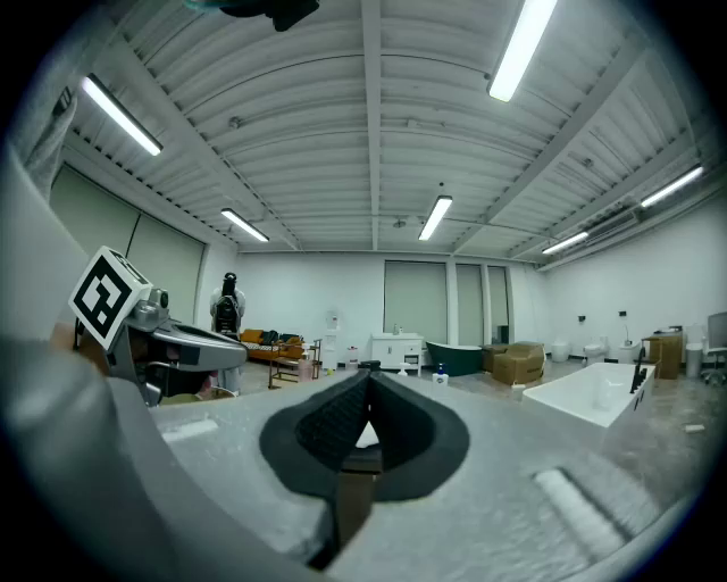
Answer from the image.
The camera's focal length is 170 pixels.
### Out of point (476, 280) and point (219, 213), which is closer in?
Point (219, 213)

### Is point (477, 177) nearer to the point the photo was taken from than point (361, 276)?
Yep

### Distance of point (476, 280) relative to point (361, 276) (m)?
3.02 m

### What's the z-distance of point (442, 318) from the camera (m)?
3.99 m

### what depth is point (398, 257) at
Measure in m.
4.20 m

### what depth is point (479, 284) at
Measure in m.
4.12 m

